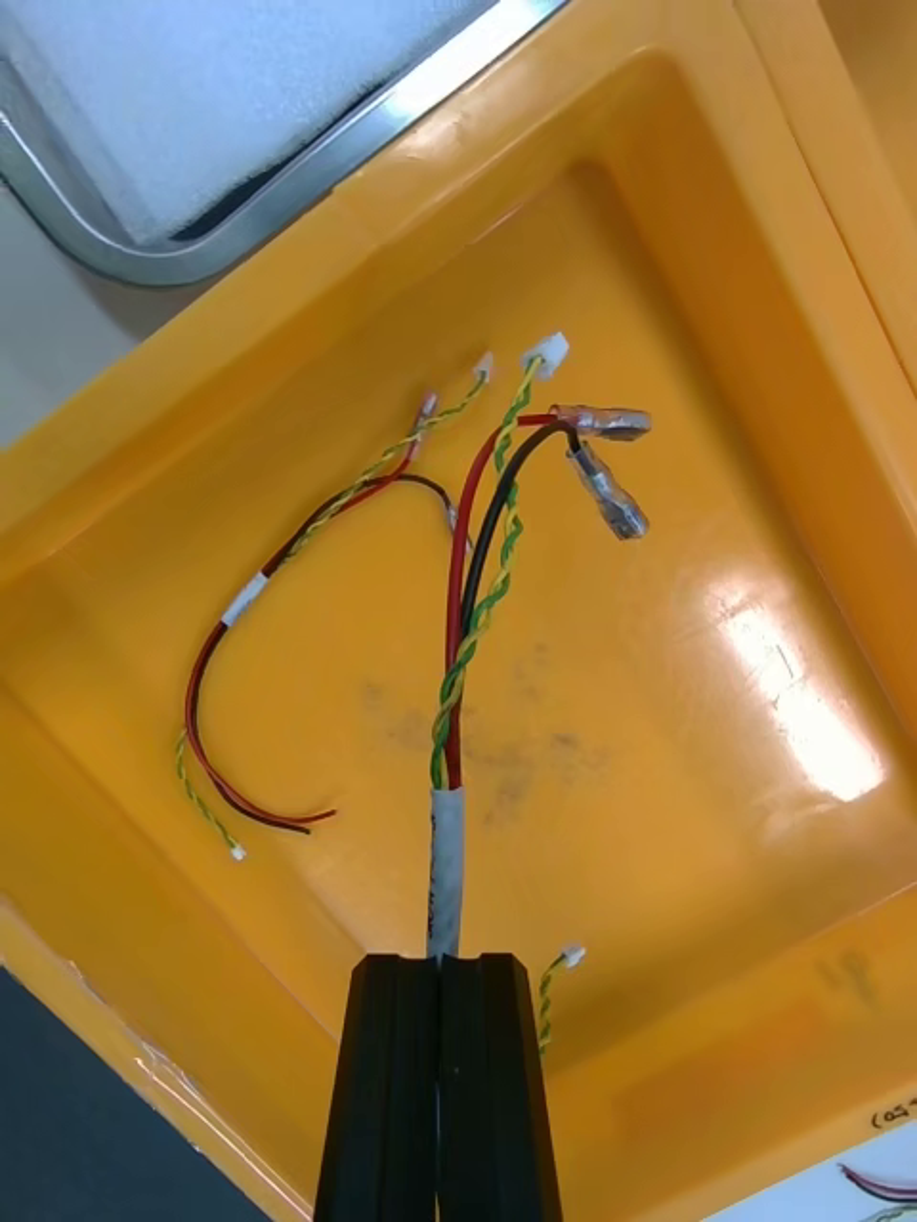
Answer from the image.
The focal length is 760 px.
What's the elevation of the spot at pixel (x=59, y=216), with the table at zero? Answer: 2.7 cm
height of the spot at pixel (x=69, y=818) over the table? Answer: 2.0 cm
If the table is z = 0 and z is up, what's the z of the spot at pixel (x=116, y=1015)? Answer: 6.3 cm
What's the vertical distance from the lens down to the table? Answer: 25.1 cm
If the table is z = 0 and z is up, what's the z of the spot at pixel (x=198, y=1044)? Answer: 5.0 cm
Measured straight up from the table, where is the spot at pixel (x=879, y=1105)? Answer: 6.6 cm
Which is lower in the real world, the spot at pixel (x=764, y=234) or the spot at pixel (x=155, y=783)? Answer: the spot at pixel (x=155, y=783)
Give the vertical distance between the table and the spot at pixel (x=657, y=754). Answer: 0.0 cm
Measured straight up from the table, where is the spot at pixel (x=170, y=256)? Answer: 1.8 cm
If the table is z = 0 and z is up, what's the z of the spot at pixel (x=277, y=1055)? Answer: 2.9 cm
